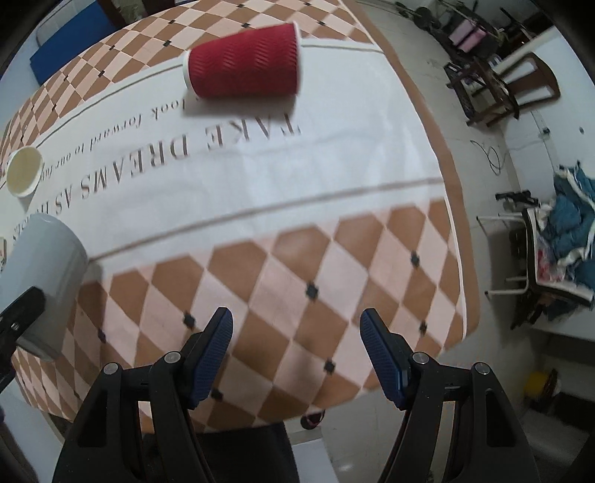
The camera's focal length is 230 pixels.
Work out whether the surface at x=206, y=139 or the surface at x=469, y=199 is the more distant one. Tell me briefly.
The surface at x=469, y=199 is deeper.
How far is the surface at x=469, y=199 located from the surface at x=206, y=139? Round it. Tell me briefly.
~1.48m
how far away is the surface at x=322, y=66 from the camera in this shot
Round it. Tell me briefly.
Close to 0.21m.
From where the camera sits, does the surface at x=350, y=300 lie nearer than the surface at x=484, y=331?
Yes.
